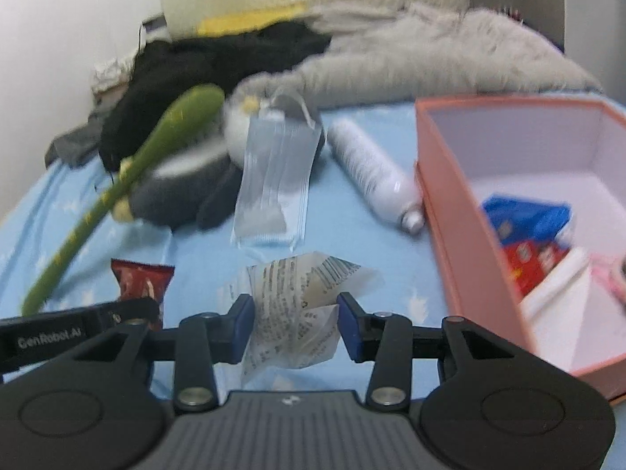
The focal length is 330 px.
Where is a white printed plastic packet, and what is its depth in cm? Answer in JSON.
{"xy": [293, 291], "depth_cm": 14.1}
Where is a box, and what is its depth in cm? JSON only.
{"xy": [572, 150], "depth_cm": 33.7}
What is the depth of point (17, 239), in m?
0.52
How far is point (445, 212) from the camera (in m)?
0.27
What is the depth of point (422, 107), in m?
0.34
